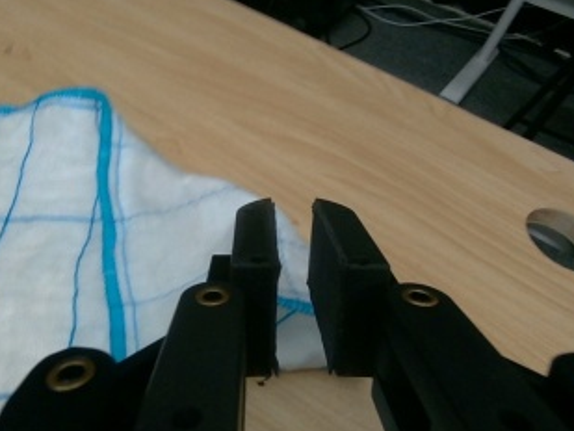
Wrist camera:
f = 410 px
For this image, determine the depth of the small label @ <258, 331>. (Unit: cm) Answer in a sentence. I can't spot any small label.
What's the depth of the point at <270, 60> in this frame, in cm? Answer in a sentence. The range from the camera to the point at <270, 60> is 34.6cm.
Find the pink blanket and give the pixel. I can't spot any pink blanket.
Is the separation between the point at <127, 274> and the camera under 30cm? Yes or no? yes
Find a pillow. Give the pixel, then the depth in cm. I can't spot any pillow.
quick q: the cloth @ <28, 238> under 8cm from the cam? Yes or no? no
